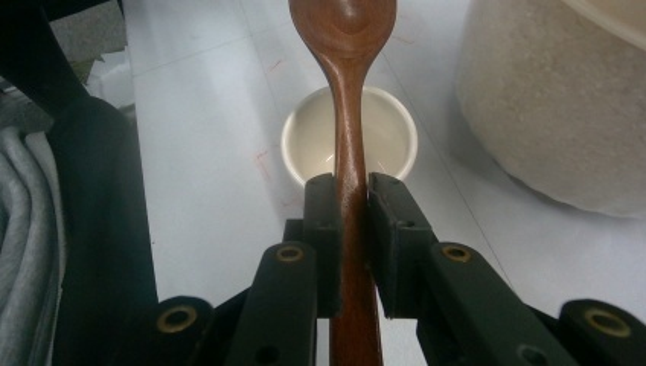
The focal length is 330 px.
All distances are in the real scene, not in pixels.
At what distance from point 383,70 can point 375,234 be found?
196 mm

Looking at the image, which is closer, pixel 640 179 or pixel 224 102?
pixel 640 179

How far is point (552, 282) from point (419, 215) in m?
0.157

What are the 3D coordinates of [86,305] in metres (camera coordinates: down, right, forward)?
(0.102, -0.196, 0.273)

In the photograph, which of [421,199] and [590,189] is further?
[421,199]

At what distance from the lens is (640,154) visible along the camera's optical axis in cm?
12.2

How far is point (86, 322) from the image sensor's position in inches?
10.62

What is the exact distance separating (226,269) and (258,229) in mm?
31

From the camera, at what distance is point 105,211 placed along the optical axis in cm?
30.9

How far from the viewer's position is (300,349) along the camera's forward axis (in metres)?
0.047

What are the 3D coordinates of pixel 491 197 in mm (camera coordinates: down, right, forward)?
(9, 105, 205)

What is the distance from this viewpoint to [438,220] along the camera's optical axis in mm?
203

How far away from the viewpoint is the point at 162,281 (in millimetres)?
207

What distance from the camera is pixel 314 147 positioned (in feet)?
0.600

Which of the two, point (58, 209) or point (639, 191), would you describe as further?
point (58, 209)

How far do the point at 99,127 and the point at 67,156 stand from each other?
46mm

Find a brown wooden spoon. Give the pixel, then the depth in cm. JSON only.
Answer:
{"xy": [346, 46], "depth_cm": 11.0}

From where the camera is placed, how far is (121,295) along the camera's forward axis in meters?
0.287

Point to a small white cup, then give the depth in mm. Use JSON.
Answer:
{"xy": [387, 139], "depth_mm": 178}
